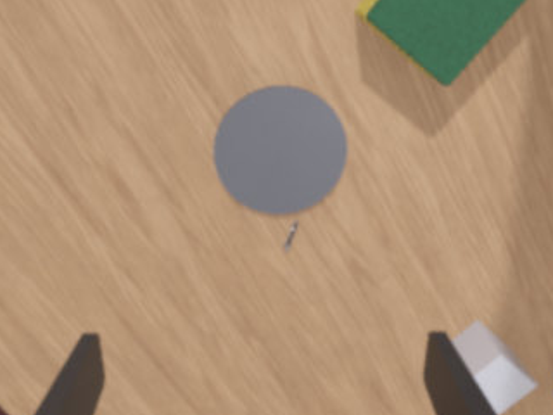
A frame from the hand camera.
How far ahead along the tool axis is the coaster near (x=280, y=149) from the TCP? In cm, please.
22.5 centimetres
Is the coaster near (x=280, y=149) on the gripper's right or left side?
Right
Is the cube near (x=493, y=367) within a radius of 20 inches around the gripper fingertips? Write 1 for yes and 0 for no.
1
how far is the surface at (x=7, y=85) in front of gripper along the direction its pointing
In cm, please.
22.0 centimetres
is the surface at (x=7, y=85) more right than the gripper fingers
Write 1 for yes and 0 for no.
0
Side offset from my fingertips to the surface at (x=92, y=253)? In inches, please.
Left: 4.5 inches
